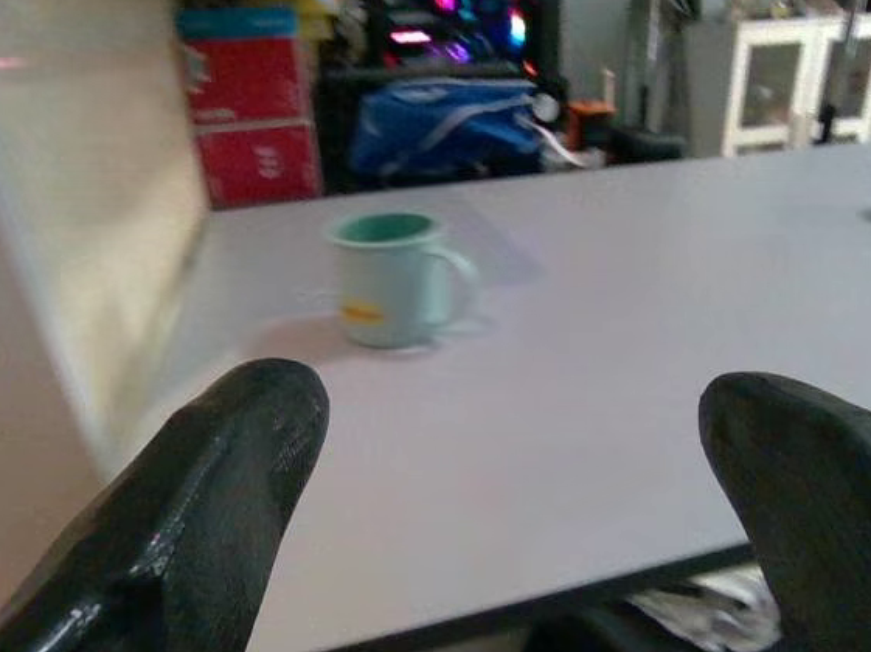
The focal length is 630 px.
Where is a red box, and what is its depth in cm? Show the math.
Position in the image: (260, 163)
Endpoints: (206, 171), (317, 156)
Span in the image = √((317 - 206)² + (171 - 156)²) = 112 px
True span ≈ 14.9 cm
Distance from the camera = focal length · true span / span in the image = 630 · 14.9 / 112 = 83.8 cm
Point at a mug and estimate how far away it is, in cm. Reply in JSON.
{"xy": [393, 260], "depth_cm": 41.1}
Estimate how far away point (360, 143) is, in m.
0.977
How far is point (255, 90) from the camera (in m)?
0.832
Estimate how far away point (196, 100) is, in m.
0.816
